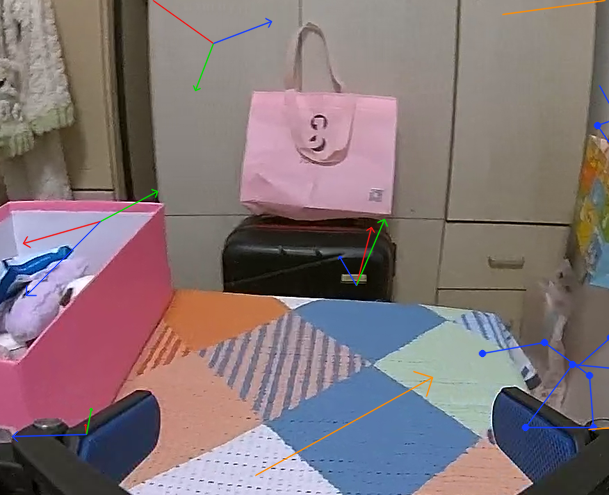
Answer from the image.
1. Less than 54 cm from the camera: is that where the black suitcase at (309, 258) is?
No
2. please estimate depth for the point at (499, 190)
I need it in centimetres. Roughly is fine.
The photo places the point at (499, 190) at a depth of 121 cm.
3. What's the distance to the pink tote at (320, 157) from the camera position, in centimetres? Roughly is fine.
From the lens, the pink tote at (320, 157) is about 108 cm away.
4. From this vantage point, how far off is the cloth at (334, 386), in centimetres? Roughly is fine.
The scene depth at the cloth at (334, 386) is 43 cm.
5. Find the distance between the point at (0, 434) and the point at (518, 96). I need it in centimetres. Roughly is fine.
From the point at (0, 434) to the point at (518, 96) it is 119 cm.
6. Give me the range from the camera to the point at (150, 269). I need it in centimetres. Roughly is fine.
In camera coordinates, the point at (150, 269) has a depth of 49 cm.
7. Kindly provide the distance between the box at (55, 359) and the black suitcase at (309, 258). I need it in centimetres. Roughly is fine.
The direct distance between the box at (55, 359) and the black suitcase at (309, 258) works out to 76 cm.
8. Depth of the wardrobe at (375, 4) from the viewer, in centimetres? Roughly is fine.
The depth of the wardrobe at (375, 4) is 106 cm.
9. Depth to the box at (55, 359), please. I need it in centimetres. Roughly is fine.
Along the camera's viewing axis, the box at (55, 359) is 31 cm out.
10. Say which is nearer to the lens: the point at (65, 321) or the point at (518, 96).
Of the point at (65, 321) and the point at (518, 96), the lower depth value goes to the point at (65, 321).
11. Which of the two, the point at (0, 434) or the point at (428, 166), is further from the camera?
From the camera's viewpoint, the farther of the point at (0, 434) and the point at (428, 166) is the point at (428, 166).
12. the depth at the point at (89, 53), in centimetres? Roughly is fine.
The point at (89, 53) sits 123 cm from the camera.
